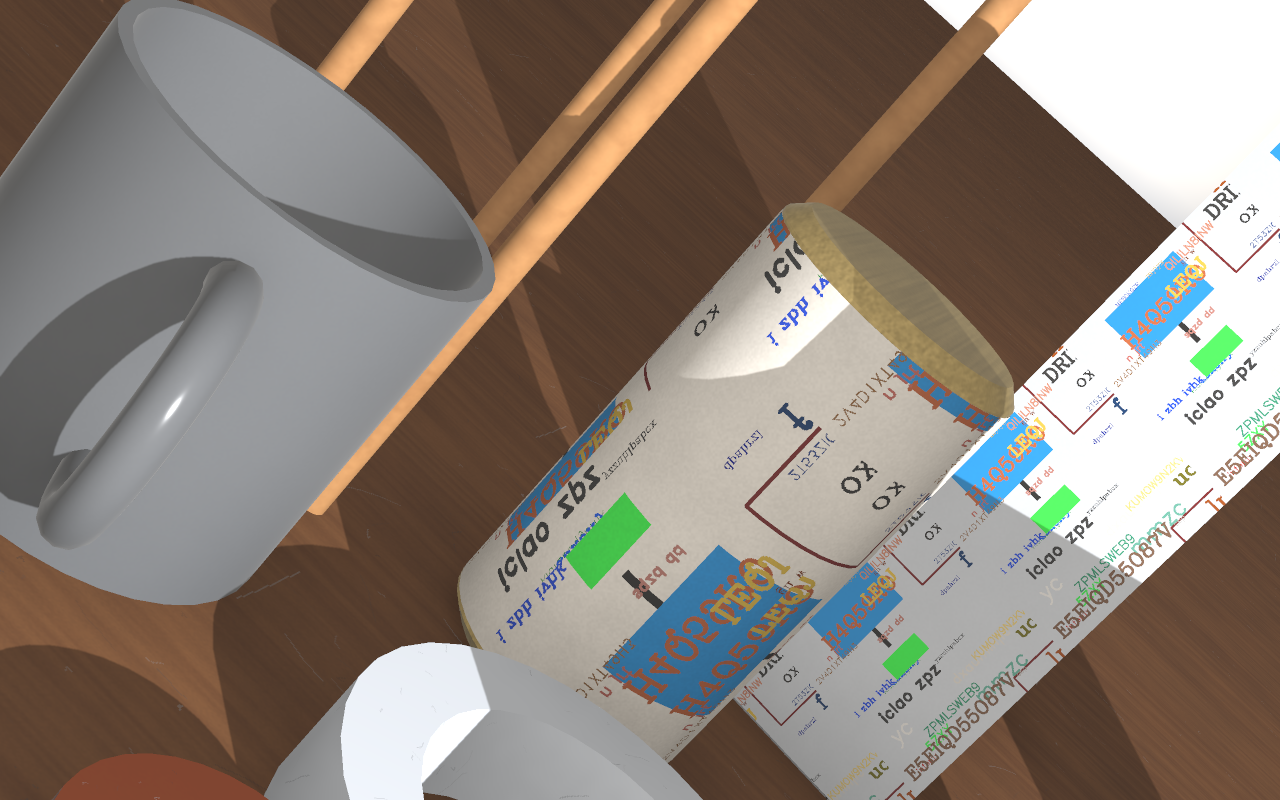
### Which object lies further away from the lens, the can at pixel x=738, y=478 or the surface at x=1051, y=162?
The surface at x=1051, y=162.

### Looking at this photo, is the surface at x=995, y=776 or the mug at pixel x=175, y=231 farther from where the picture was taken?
The surface at x=995, y=776.

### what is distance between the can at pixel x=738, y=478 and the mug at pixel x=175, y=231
About 129 mm.

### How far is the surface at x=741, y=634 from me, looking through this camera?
About 389 mm.

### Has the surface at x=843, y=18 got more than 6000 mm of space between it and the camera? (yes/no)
No.

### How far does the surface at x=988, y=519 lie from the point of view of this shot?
About 455 mm.

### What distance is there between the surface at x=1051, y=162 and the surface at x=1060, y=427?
About 2826 mm.

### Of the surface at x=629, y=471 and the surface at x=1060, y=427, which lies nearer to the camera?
The surface at x=629, y=471.

